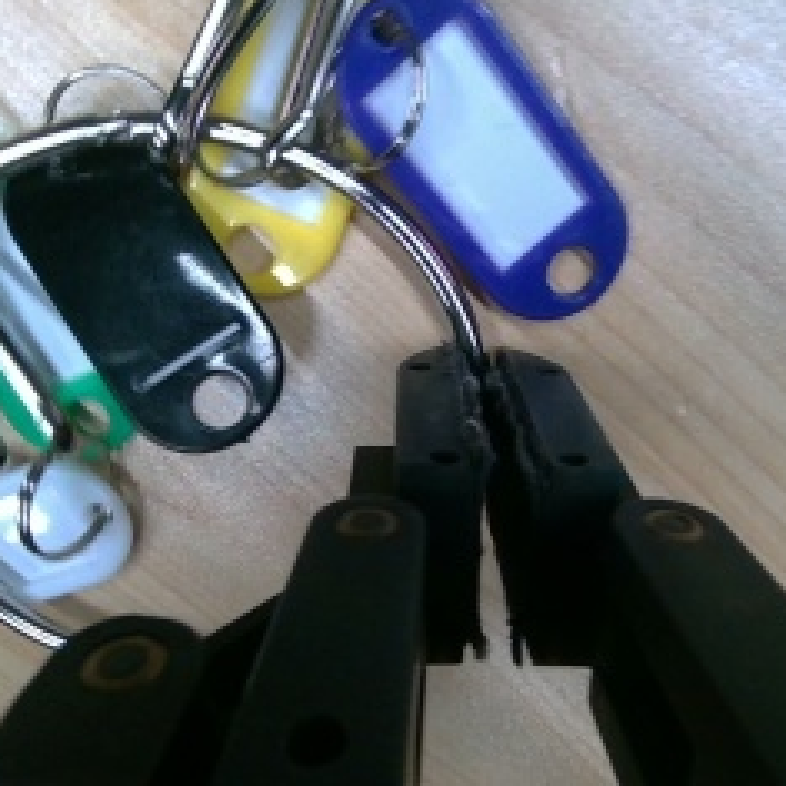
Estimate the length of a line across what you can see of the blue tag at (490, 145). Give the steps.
True size ≈ 2.2 cm
Opposite edges: (410, 202), (551, 102)
Apparent size = √((551 − 410)² + (202 − 102)²) = 173 px
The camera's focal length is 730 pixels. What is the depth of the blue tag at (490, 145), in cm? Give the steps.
Distance from the camera = focal length × true size ÷ apparent size = 730 × 2.2 ÷ 173 = 9.3 cm
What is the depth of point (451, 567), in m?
0.076
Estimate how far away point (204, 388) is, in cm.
9.5
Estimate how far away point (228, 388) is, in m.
0.095
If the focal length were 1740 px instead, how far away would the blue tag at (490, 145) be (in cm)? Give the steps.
Distance from the camera = focal length × true size ÷ apparent size = 1740 × 2.2 ÷ 173 = 22.1 cm
